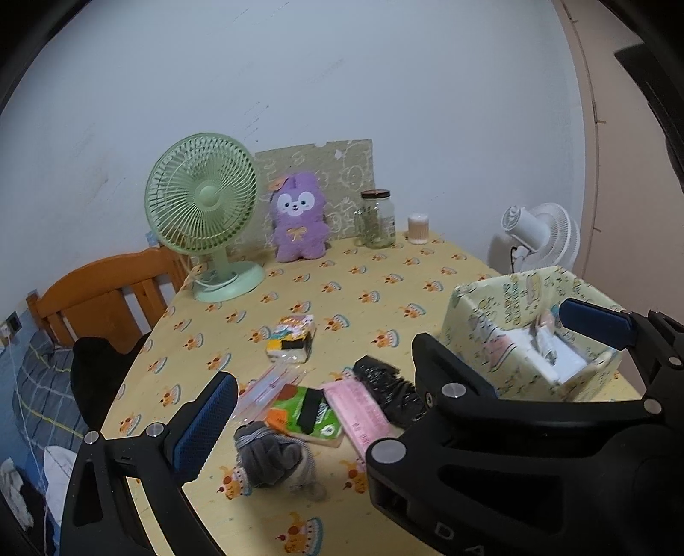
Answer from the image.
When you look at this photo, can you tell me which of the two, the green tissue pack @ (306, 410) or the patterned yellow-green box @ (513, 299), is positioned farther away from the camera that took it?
The patterned yellow-green box is the farther one.
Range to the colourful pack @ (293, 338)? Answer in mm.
About 329 mm from the camera.
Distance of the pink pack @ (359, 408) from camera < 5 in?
no
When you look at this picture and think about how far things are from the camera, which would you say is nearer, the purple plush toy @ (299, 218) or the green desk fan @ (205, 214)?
The green desk fan, by the look of it.
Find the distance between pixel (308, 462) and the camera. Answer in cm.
Pixel (308, 462) sits about 19.9 cm away.
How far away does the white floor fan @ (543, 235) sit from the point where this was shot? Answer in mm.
Maybe 630 mm.
